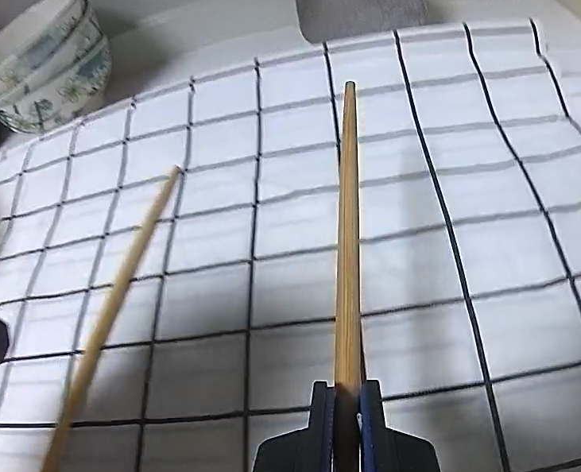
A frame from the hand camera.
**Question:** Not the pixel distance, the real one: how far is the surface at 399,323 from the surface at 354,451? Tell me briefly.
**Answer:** Roughly 91 millimeters.

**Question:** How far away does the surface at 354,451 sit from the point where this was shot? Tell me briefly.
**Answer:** 108 millimeters or so.

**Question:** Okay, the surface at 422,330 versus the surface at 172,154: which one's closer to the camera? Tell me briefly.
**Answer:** Looks like the surface at 422,330.

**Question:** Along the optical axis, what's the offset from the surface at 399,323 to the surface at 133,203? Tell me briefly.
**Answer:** 95 millimeters more distance.

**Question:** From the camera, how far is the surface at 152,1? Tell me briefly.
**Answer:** The surface at 152,1 sits about 403 millimeters away.

